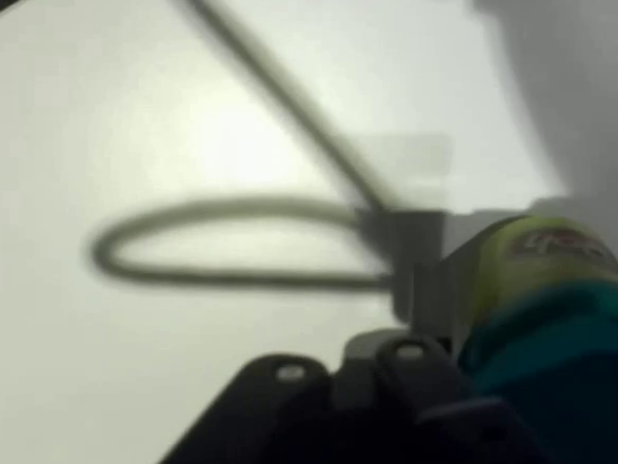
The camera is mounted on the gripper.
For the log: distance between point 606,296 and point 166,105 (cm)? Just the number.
12
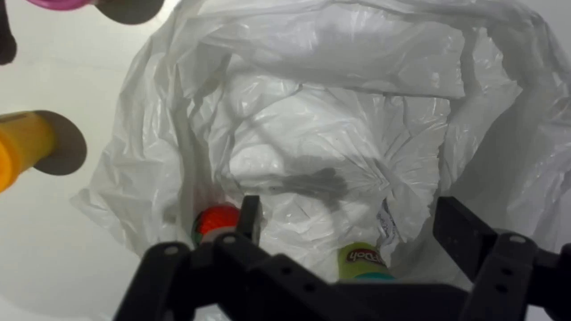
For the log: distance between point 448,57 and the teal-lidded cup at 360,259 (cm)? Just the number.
16
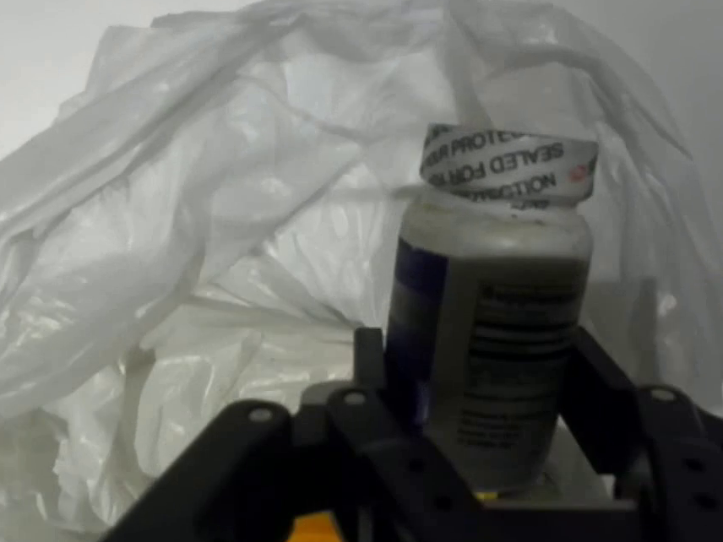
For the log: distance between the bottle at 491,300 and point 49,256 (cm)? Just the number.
15
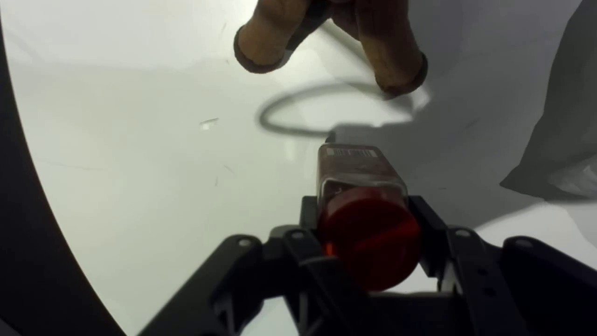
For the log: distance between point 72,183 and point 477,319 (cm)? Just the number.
33
